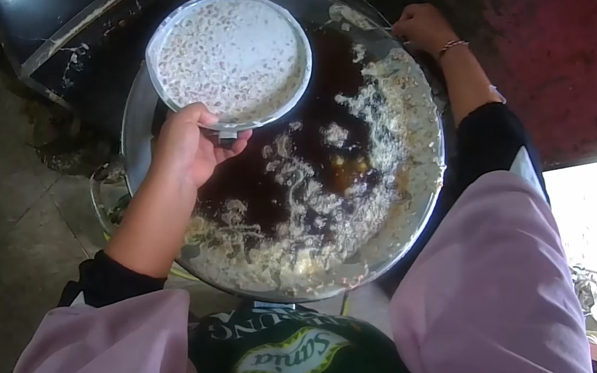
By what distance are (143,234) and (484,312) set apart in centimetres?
31.3

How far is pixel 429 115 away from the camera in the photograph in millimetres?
531

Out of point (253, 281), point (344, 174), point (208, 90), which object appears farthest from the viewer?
point (344, 174)

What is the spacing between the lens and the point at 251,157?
507 mm

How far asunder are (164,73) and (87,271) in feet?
0.82

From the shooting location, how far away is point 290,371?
24.2cm

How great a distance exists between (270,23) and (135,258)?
1.057ft

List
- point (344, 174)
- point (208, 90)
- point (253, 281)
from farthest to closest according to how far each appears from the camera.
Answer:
point (344, 174)
point (253, 281)
point (208, 90)

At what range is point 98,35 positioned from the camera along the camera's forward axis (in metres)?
0.39

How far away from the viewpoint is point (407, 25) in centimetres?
44.1

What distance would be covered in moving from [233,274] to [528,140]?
41.9 cm

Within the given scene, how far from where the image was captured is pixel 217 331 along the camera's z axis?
0.31 meters

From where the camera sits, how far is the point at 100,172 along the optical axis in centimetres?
40.3

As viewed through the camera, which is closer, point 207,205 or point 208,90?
point 208,90

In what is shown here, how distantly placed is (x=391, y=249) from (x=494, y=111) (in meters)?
0.26

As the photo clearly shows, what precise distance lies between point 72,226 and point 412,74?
1309 millimetres

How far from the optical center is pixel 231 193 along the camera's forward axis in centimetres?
50.0

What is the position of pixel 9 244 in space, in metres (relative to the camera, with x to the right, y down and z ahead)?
(-1.326, 0.248, 1.131)

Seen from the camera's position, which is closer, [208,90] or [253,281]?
[208,90]

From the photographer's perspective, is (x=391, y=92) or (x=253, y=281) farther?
(x=391, y=92)

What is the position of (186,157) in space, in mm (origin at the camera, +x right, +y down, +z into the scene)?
(-111, -30, 324)

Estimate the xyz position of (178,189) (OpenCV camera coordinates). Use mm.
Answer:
(-118, 2, 322)

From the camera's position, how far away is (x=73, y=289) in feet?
0.91
